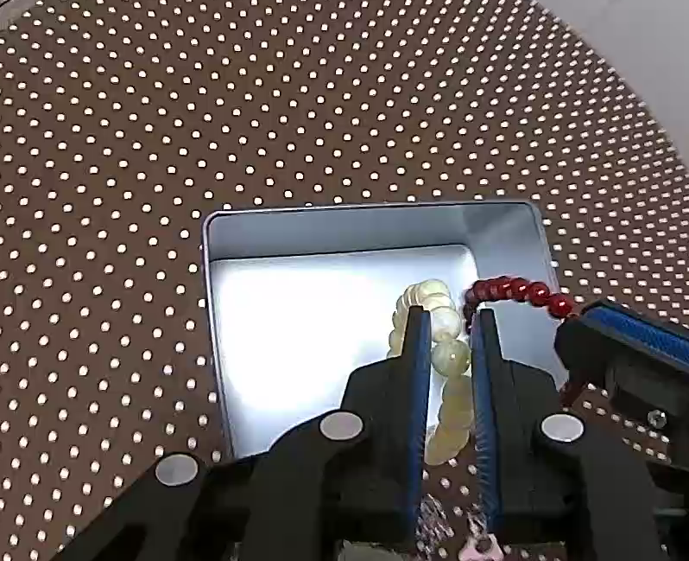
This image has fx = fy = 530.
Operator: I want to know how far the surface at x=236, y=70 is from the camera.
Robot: ~11.0 inches
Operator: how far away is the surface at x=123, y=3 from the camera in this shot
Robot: ~10.6 inches
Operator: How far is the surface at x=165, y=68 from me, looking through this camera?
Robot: ~10.6 inches
